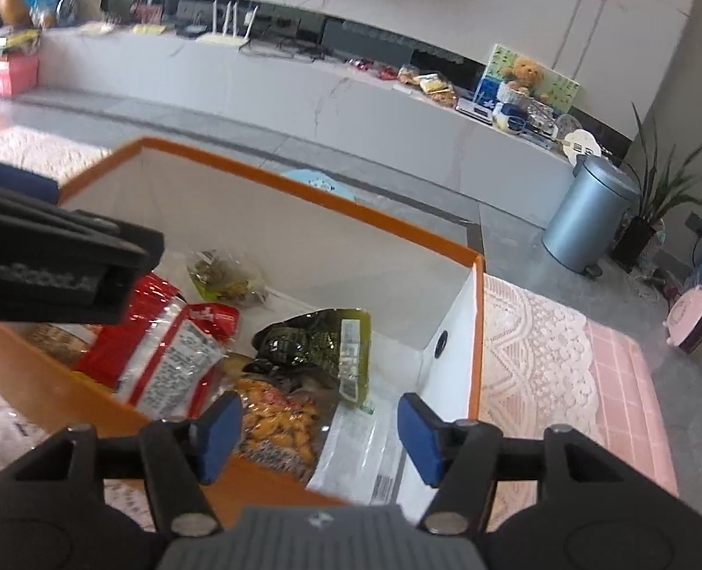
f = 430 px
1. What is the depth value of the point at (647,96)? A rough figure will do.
It's about 1.39 m away.
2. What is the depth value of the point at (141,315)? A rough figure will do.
It's about 0.25 m away.
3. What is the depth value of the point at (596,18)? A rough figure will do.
It's about 1.26 m away.
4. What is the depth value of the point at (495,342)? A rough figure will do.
It's about 0.42 m away.
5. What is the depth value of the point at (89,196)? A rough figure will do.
It's about 0.27 m away.
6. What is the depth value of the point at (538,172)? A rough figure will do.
It's about 1.48 m away.
